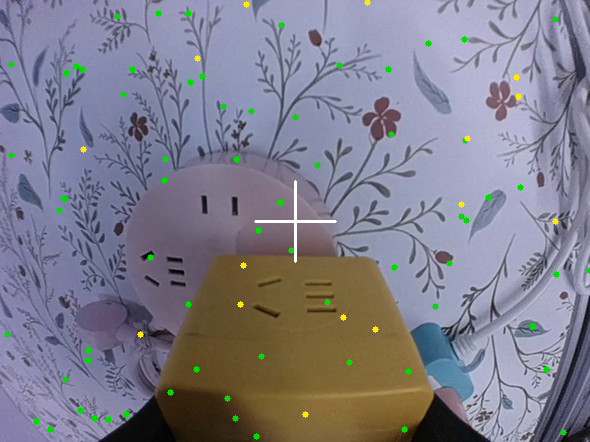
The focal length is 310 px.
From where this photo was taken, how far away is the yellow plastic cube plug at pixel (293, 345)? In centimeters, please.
about 6.5 centimetres
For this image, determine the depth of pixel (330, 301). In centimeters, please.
about 8.1 centimetres
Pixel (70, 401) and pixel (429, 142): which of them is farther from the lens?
pixel (70, 401)
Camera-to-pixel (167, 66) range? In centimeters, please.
about 13.7 centimetres
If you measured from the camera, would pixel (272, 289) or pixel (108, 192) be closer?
pixel (272, 289)
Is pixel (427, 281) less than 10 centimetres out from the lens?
no
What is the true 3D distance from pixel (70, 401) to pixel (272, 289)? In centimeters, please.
about 35.7 centimetres
